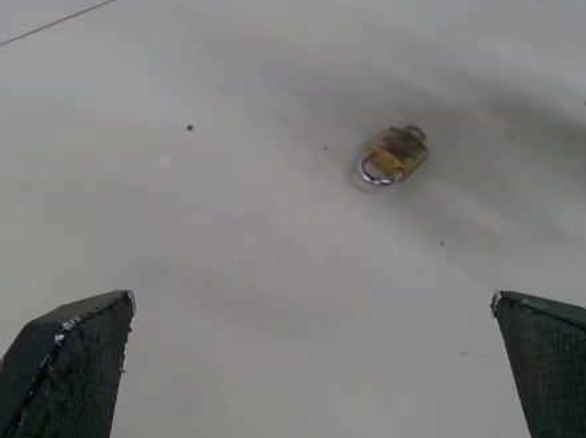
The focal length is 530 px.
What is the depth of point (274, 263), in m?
0.19
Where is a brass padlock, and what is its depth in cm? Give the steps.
Location: (396, 153)
Endpoints: (377, 139), (410, 173)
Span in the image = sqrt((410 - 377)^2 + (173 - 139)^2) = 47 px
True span ≈ 2.3 cm
Distance = focal length * true span / span in the image = 530 * 2.3 / 47 = 25.9 cm
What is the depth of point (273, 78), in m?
0.26
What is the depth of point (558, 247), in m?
0.24
